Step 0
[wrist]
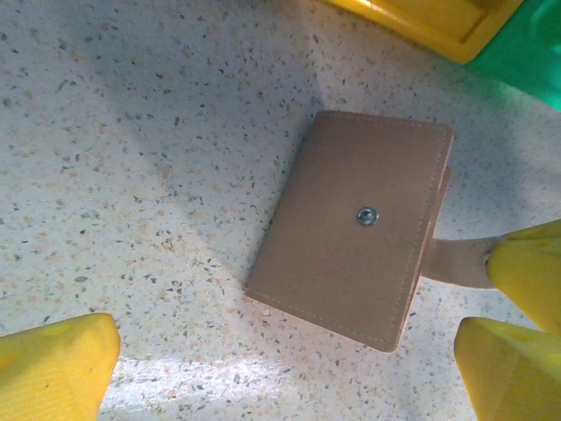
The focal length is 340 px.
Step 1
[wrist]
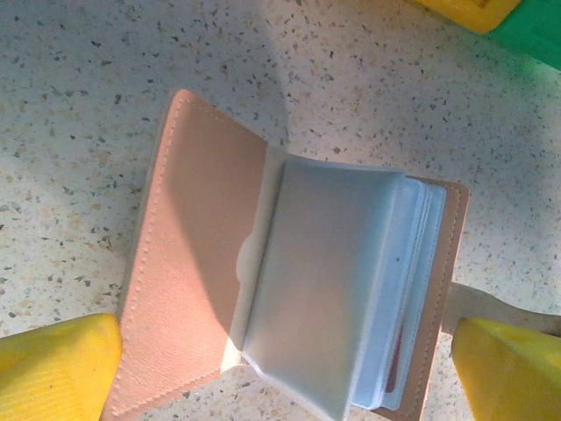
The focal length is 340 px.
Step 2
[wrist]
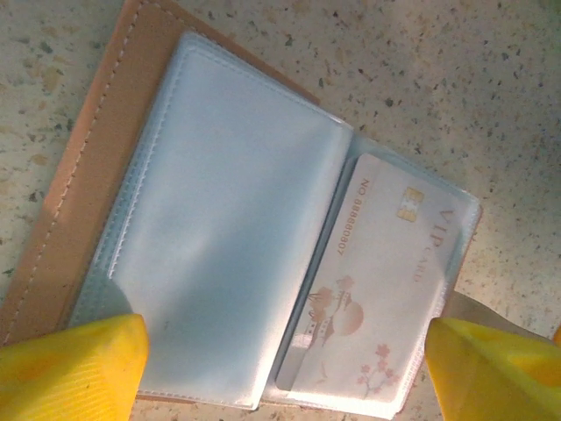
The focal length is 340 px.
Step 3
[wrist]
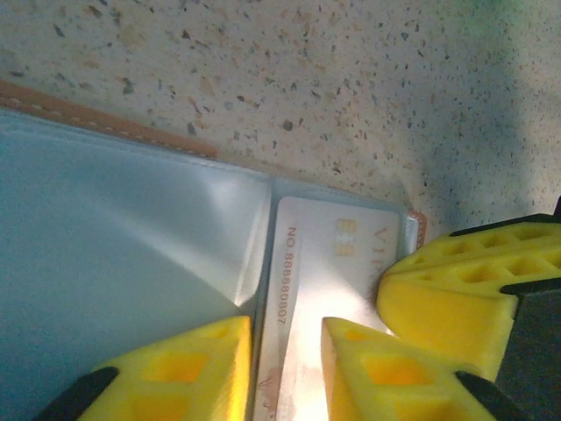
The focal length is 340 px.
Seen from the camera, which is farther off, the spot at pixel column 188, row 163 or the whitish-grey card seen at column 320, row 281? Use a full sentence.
Of the pair the spot at pixel column 188, row 163 and the whitish-grey card seen at column 320, row 281, the one farther out is the whitish-grey card seen at column 320, row 281.

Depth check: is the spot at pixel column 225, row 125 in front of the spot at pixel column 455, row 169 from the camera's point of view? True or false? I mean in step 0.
True

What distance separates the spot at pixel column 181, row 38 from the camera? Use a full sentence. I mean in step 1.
The spot at pixel column 181, row 38 lies at roughly 14.5 cm from the camera.

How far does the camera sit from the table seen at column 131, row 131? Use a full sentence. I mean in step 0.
From where the picture was taken, the table seen at column 131, row 131 is about 15.4 cm away.

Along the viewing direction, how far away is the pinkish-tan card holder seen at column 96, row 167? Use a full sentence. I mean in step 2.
Seen from the camera, the pinkish-tan card holder seen at column 96, row 167 lies at a depth of 8.8 cm.

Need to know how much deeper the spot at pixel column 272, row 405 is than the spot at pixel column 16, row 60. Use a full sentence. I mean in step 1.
The front-to-back separation from the spot at pixel column 16, row 60 back to the spot at pixel column 272, row 405 is 4.8 cm.

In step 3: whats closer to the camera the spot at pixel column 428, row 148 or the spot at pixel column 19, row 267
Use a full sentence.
In the depth comparison of the spot at pixel column 428, row 148 and the spot at pixel column 19, row 267, the closer one is the spot at pixel column 19, row 267.

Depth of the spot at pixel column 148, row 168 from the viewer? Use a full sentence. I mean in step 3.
The spot at pixel column 148, row 168 sits 7.3 cm from the camera.

